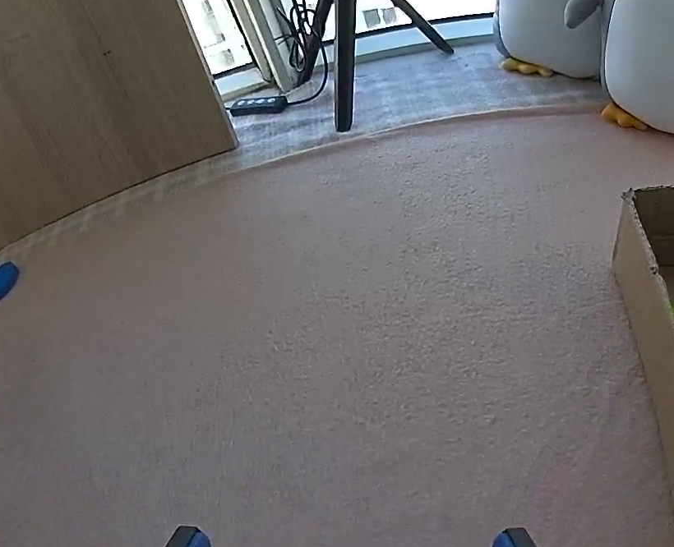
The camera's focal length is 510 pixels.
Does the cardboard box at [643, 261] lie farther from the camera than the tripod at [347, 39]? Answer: no
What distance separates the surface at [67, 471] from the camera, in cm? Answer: That's 30.1 centimeters.
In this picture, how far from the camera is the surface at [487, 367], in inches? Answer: I'd estimate 10.8 inches.
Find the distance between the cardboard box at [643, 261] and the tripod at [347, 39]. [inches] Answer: 13.5 inches or so.
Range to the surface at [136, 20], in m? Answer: The surface at [136, 20] sits about 0.424 meters away.
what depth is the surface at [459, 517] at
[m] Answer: Around 0.220 meters.
